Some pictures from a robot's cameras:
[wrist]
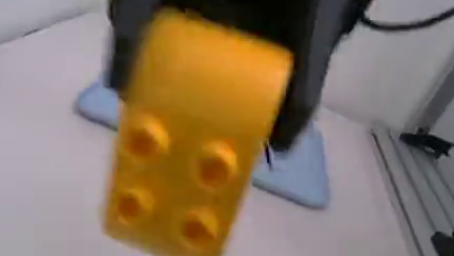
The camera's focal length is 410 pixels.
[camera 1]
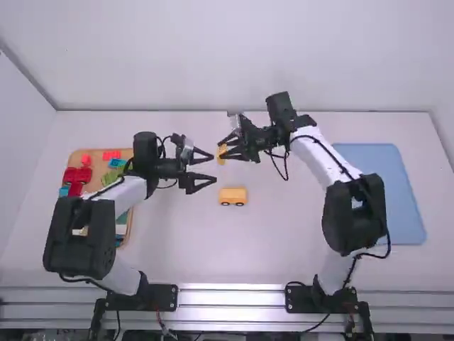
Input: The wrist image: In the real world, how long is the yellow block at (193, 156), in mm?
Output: Measured end to end, the yellow block at (193, 156) is approximately 55 millimetres.
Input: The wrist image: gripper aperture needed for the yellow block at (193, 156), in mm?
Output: To grasp the yellow block at (193, 156), the gripper must open about 30 millimetres.
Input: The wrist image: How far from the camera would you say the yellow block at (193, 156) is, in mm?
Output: The yellow block at (193, 156) is at a depth of 86 millimetres.
